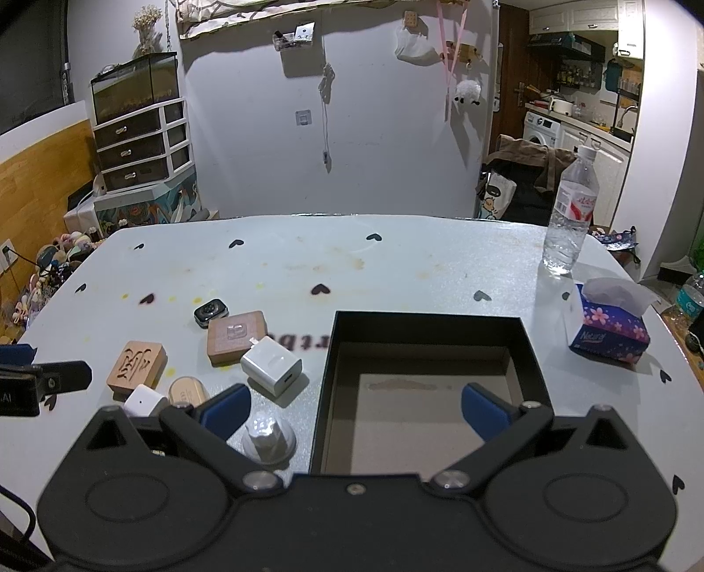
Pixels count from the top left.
- point (227, 185) distance to camera: 120.3 cm.
- closer: point (333, 159) or point (578, 407): Point (578, 407).
- nearest pick (point (365, 109), point (135, 481)): Point (135, 481).
- estimated depth of point (149, 60): 68.8 cm.
- distance camera to point (584, 398): 31.4 cm.
- distance from point (227, 185) to point (135, 481): 136.6 cm.
- est. distance point (149, 60) to point (333, 159): 79.9 cm.
